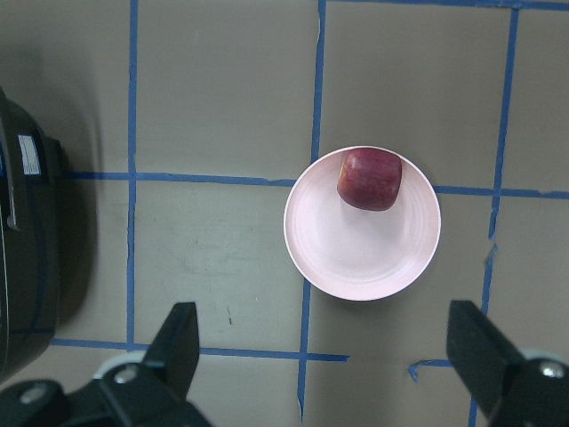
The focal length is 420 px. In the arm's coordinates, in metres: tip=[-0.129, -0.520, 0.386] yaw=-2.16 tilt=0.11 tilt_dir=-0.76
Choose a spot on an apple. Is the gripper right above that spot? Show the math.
Apple: at (370, 173)
Spot straight below the gripper: (302, 213)
Offset right in the picture: about 0.075 m
Offset up in the picture: about 0.051 m
Picture right, in the arm's axes = (cos(yaw), sin(yaw)) = (cos(-2.16), sin(-2.16)) = (-0.556, -0.831)
Picture up, in the arm's axes = (-sin(yaw), cos(yaw)) = (0.831, -0.556)
Move = offset right * picture right + offset up * picture up = 0.075 * (-0.556, -0.831) + 0.051 * (0.831, -0.556) = (0.001, -0.091) m
Goal = tip + move = (-0.129, -0.520) + (0.001, -0.091) = (-0.128, -0.611) m
Length of the move = sqrt(0.001^2 + (-0.091)^2) = 0.091 m
Lined up (within 0.02 m)? 0.091 >= 0.02, so no
